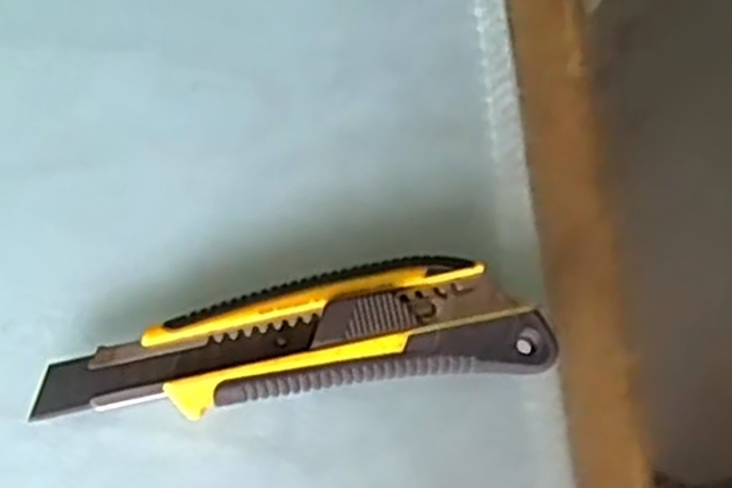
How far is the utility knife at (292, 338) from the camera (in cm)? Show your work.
Opposite edges: (33, 402), (551, 328)
Actual size parallel to the image plane ~ 17.7 cm
Size in pixels = sqrt((551 - 33)**2 + (402 - 328)**2) = 523 px
Focal length ~ 930 px
Distance = focal length * actual size / size in pixels = 930 * 17.7 / 523 = 31.5 cm
